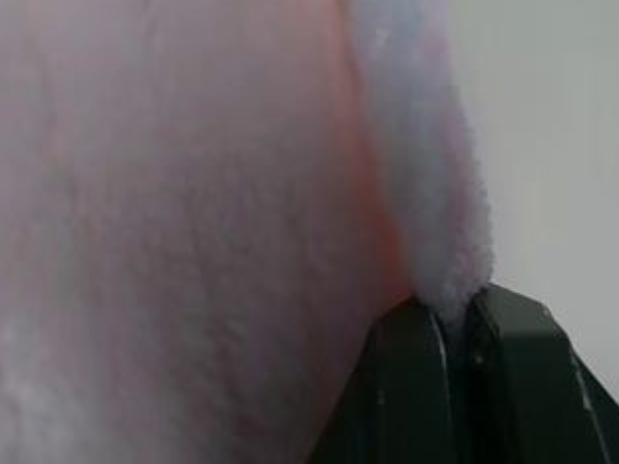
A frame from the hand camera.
Are the camera and the surface at x=383, y=170 separated by more than 20cm? Write 1 for yes and 0 for no.
=> 0
Now determine: the surface at x=215, y=186 or the surface at x=598, y=443, which is farther from the camera?
=> The surface at x=215, y=186
what is distance of the surface at x=150, y=381 to the camera
Measure in centimetres.
=> 9cm
